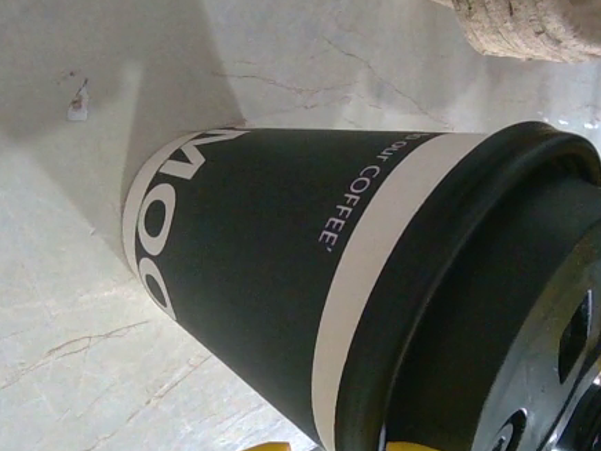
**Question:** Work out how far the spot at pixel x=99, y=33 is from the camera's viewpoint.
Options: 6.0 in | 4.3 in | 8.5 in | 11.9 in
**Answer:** 6.0 in

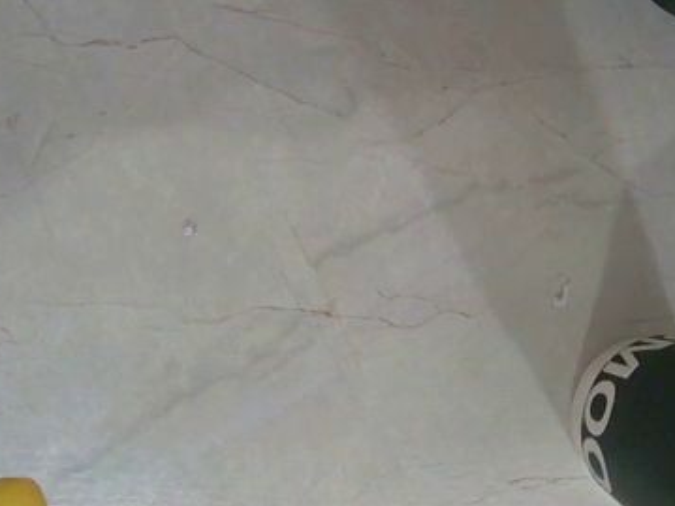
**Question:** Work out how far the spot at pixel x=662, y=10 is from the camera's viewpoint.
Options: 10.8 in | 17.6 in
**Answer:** 10.8 in

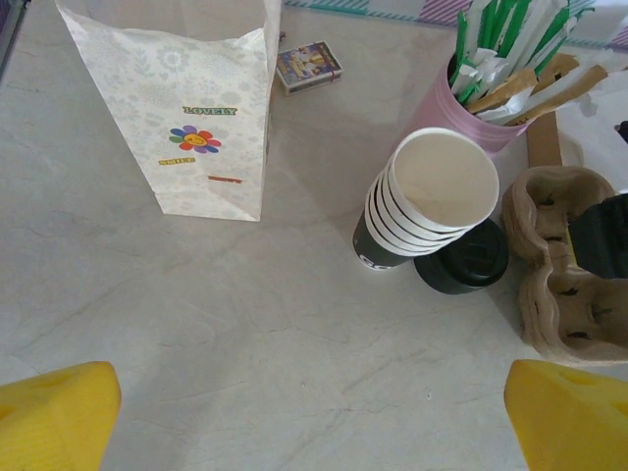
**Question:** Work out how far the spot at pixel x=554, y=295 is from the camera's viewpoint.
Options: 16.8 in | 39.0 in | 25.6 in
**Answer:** 16.8 in

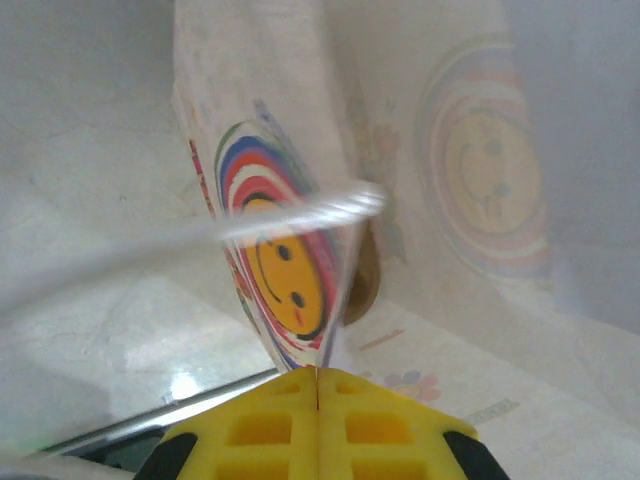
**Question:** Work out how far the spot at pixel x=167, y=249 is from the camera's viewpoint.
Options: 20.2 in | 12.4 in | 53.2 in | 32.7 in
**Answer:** 12.4 in

